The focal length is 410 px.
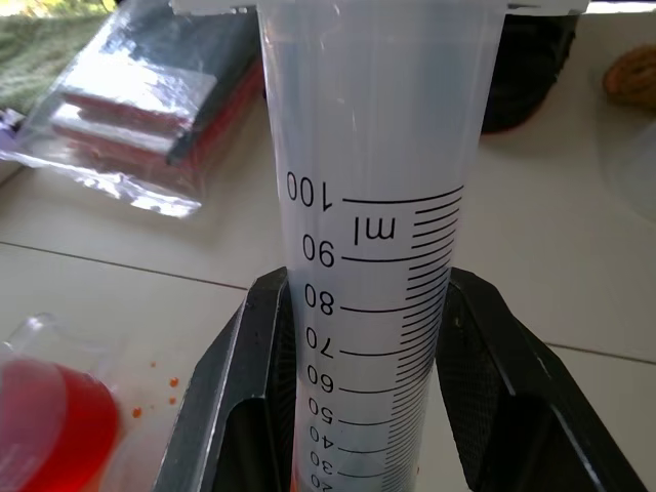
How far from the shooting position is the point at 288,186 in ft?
0.21

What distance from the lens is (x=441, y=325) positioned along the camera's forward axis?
0.267ft

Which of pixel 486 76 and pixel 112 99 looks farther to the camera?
pixel 112 99

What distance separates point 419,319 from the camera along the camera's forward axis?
0.07m

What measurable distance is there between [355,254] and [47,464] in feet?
0.88

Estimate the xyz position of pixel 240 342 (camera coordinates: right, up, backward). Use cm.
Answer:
(-1.3, -1.5, -6.3)

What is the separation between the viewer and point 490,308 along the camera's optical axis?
0.07m

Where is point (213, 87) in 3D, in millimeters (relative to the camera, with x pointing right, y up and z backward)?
(-110, 159, -411)

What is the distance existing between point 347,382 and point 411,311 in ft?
0.07

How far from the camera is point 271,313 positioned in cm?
6.8

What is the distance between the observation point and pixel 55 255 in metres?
0.41

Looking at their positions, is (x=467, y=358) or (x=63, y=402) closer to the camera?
(x=467, y=358)

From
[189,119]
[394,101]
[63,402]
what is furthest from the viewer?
[189,119]

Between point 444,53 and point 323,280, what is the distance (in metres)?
0.04

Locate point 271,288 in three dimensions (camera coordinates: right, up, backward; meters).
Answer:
(-0.009, -0.008, -0.075)

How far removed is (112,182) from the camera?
1.438 feet

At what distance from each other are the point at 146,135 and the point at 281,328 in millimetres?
393

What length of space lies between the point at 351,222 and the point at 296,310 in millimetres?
24

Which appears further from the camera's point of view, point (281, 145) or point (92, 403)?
point (92, 403)

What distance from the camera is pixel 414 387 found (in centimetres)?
8.1

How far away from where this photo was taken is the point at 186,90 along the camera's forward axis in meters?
0.41

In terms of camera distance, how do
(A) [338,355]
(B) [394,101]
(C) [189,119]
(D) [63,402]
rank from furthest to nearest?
(C) [189,119], (D) [63,402], (A) [338,355], (B) [394,101]

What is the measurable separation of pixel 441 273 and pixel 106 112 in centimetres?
45.5
